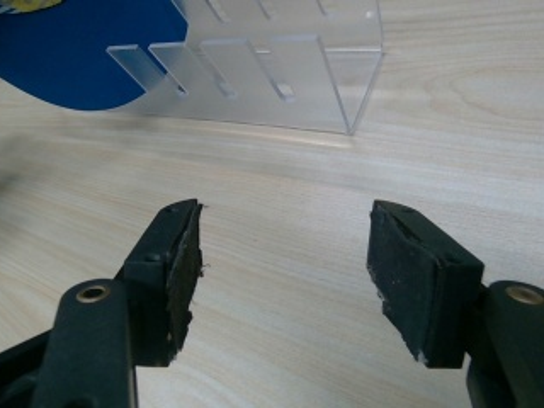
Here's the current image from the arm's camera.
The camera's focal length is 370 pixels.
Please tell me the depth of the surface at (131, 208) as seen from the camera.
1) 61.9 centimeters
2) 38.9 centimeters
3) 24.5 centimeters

3)

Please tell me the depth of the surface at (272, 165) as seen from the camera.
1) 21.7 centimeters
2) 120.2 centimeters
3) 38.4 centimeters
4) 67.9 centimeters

1)

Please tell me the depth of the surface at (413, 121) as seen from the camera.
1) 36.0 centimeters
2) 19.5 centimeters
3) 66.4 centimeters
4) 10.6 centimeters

2)

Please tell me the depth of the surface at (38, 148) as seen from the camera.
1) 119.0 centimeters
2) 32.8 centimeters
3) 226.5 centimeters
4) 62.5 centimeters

2)

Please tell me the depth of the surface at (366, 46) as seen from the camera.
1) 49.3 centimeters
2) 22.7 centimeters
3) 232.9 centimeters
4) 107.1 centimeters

2)

